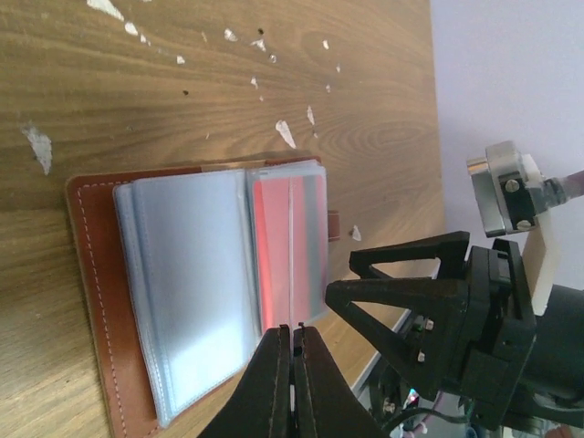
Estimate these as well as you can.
The spot at (381,418) or the spot at (554,203): which one is nearer the camera?

the spot at (554,203)

The spot at (411,138) or the spot at (517,165): which one is nearer the camera?

the spot at (517,165)

Report the depth value at the spot at (548,259). I need it in inches.

~6.2 inches

How far back from the lens is the spot at (514,286)? I need it in inches.

~7.0 inches

The spot at (554,203) is how far from the spot at (548,259)? I need it in inches.

~1.0 inches

